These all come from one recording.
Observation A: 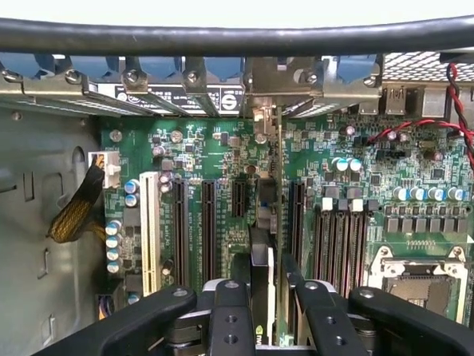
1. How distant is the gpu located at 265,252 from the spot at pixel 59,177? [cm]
approximately 12.7 cm
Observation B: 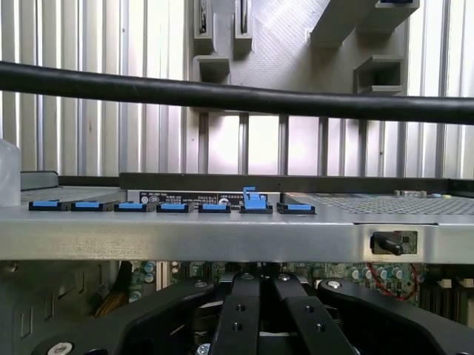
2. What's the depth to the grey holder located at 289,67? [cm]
approximately 27.9 cm
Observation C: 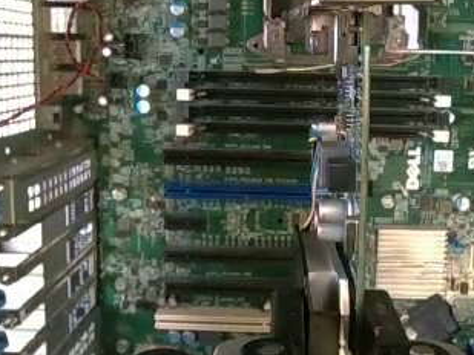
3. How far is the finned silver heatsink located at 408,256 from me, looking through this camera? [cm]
approximately 36.3 cm
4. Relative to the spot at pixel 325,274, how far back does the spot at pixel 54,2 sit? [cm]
approximately 19.0 cm
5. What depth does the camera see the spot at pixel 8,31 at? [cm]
approximately 29.7 cm
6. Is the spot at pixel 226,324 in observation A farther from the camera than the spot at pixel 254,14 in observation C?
no
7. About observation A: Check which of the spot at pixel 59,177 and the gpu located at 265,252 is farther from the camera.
the spot at pixel 59,177
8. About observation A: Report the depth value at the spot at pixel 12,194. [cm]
approximately 14.2 cm
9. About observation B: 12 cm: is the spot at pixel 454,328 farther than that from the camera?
no
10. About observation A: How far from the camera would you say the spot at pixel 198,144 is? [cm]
approximately 21.9 cm
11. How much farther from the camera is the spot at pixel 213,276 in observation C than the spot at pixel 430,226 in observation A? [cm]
16.1 cm
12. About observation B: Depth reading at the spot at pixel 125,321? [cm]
approximately 8.3 cm
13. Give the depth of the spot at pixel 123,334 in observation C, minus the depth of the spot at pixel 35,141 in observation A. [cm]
24.2 cm
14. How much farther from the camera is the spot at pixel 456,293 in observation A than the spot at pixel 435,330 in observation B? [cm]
15.7 cm
